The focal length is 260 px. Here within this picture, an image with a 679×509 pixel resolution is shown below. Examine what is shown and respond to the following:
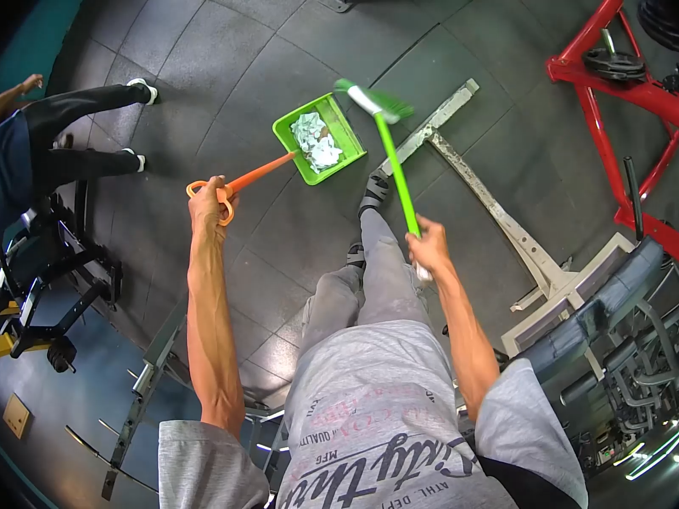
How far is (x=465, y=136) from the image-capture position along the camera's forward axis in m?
1.012

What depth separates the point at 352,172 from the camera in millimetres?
1147

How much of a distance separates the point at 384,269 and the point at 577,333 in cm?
57.7

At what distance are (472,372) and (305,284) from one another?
120.1 centimetres

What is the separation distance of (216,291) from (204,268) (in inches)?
1.49

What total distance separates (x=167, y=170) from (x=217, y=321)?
54.11 inches

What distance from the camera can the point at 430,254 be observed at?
1.457 feet

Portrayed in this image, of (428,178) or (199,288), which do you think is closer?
(199,288)

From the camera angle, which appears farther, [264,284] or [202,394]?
[264,284]

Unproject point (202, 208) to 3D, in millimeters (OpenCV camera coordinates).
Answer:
(-205, -69, 353)

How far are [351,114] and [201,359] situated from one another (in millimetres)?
1030

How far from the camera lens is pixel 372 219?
107.7 cm

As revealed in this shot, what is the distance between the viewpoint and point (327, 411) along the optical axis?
0.953ft

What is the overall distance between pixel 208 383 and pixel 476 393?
16.49 inches

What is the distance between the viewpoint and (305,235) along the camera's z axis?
1342 mm

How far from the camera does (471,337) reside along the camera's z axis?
15.02 inches

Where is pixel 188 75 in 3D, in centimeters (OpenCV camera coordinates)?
(-74.1, -87.2, 89.5)

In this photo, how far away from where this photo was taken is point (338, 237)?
1.337 meters

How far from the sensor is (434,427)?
0.739 ft

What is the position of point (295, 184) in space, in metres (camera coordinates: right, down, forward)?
(-0.202, -0.323, 1.174)

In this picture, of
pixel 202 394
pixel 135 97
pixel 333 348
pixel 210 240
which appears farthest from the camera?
pixel 135 97

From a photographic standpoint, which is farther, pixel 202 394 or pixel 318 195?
pixel 318 195

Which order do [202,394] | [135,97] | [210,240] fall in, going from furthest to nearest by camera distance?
[135,97] → [210,240] → [202,394]
